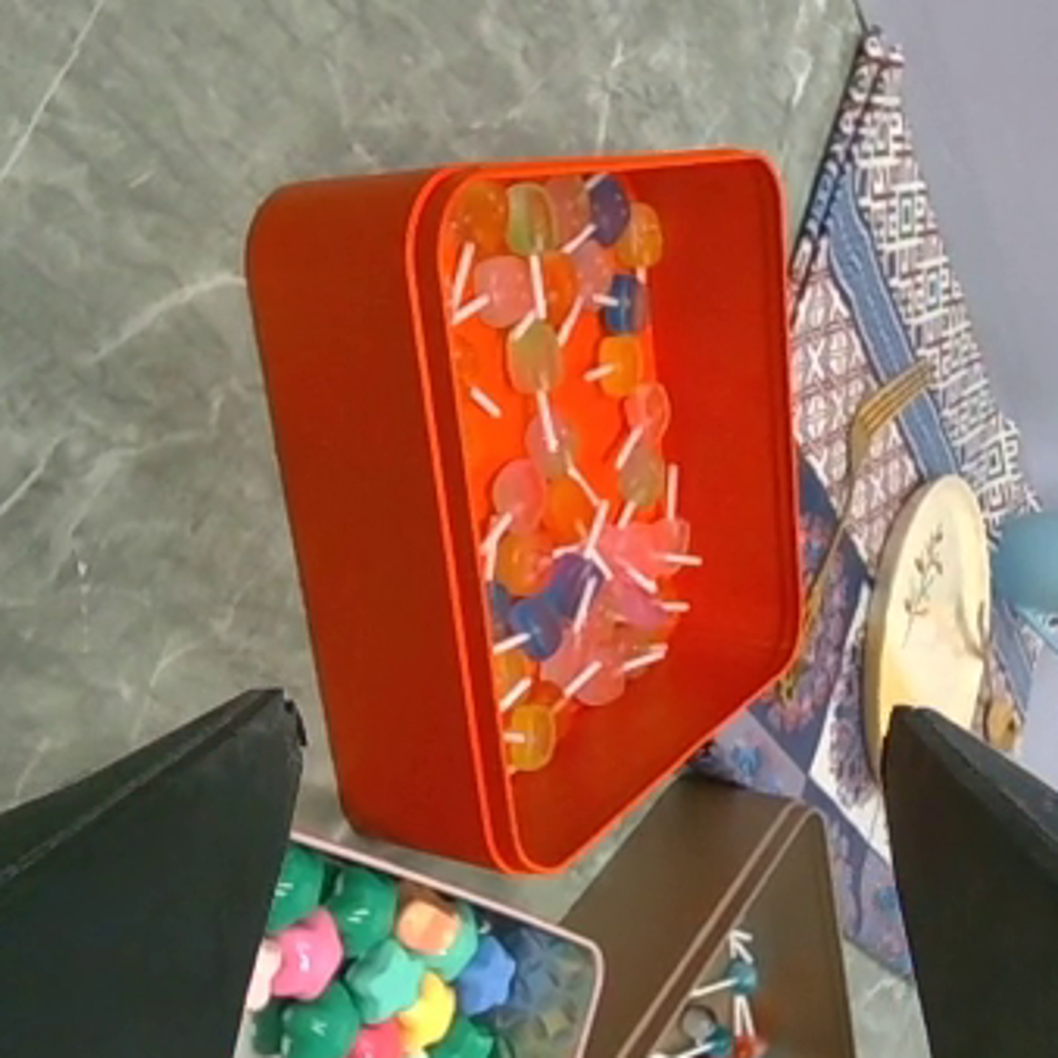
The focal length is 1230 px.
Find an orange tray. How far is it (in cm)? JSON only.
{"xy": [341, 248], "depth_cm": 27.9}
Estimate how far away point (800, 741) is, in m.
0.614
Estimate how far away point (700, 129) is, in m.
0.477
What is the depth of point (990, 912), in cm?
10.6
